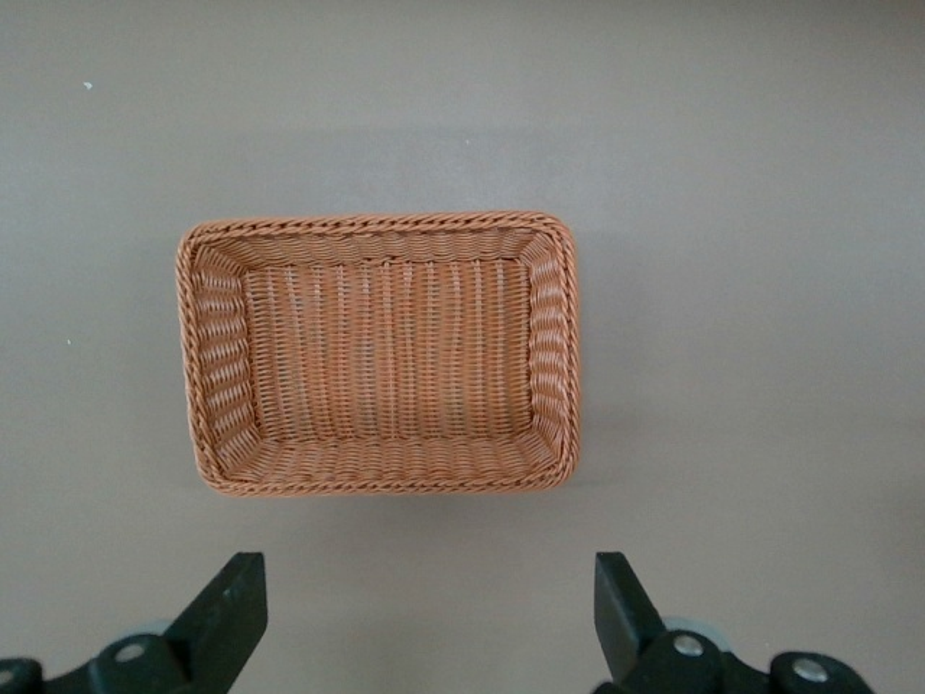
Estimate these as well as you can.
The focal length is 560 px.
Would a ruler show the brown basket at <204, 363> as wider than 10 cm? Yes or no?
Yes
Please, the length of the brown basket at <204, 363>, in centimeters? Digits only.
34.3
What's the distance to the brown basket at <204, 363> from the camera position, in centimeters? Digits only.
49.6
